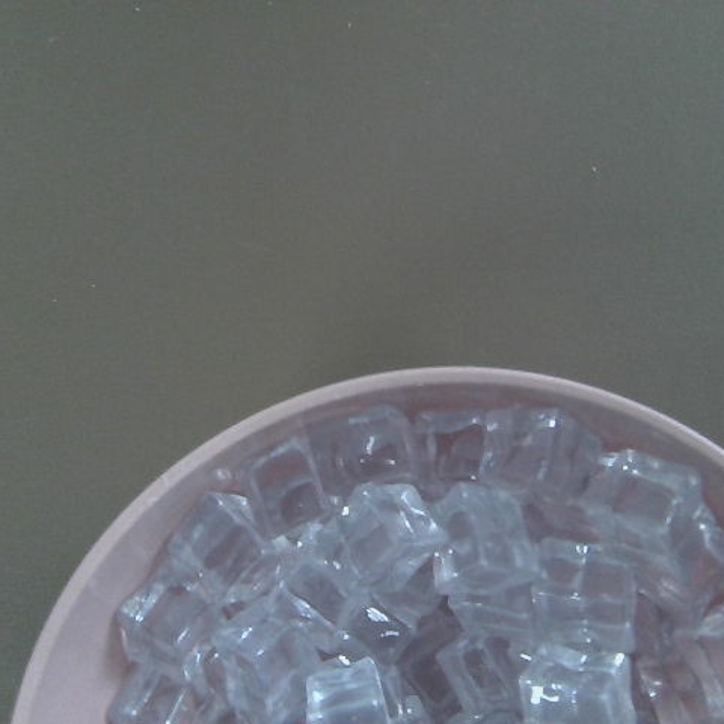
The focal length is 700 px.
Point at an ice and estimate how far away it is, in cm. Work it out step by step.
Position in the image: (346, 694)
Edges: (306, 690), (382, 690)
Span in pixels = 382 - 306 = 76 px
Real span ≈ 2.1 cm
Depth = focal length · real span / span in pixels = 700 · 2.1 / 76 = 19.3 cm
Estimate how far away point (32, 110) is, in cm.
24.8
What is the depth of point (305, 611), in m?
0.195
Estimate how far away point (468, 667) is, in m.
0.201
